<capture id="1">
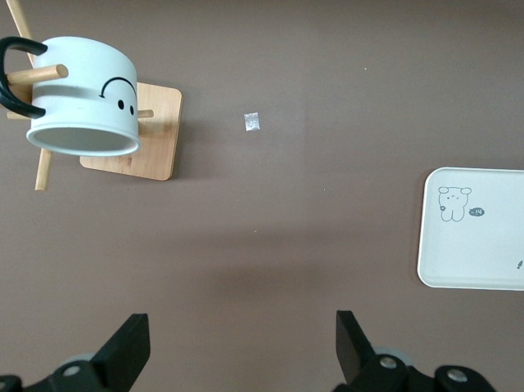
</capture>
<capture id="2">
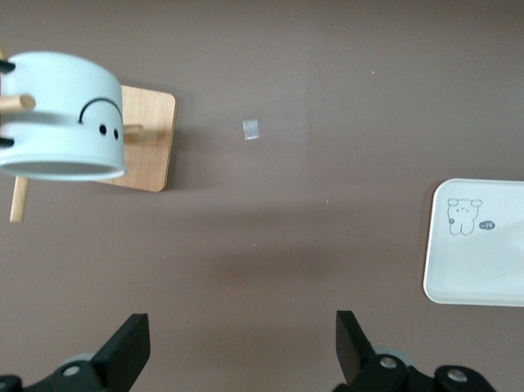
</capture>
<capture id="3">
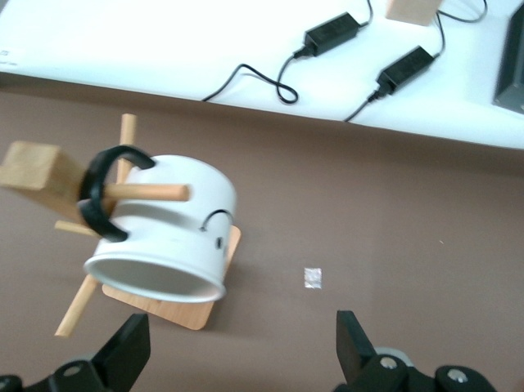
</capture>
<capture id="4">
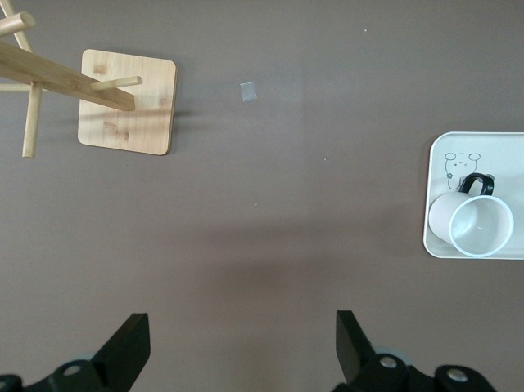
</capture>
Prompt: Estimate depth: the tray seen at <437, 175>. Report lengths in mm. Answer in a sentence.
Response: I'd say 545 millimetres.

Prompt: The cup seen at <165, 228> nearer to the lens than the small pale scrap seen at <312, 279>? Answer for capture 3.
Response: Yep

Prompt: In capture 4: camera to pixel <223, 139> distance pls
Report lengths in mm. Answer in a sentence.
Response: It's about 554 millimetres away.

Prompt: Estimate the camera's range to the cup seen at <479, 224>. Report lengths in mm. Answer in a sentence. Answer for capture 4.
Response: The camera is 552 millimetres from the cup seen at <479, 224>.

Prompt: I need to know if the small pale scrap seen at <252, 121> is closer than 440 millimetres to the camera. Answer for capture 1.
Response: Nope

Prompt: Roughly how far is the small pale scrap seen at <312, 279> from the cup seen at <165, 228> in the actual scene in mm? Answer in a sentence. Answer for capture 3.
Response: My estimate is 327 millimetres.

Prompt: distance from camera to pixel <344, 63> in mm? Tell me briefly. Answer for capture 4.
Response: Roughly 529 millimetres.

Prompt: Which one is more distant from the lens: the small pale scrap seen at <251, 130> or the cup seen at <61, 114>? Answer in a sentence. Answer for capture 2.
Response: The small pale scrap is further.

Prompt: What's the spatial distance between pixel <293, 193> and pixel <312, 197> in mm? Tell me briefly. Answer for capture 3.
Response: Around 31 millimetres, point to point.

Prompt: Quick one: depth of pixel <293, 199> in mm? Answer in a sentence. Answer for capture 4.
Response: It's roughly 562 millimetres from the lens.

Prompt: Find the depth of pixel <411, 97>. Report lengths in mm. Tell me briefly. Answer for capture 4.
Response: 532 millimetres, roughly.

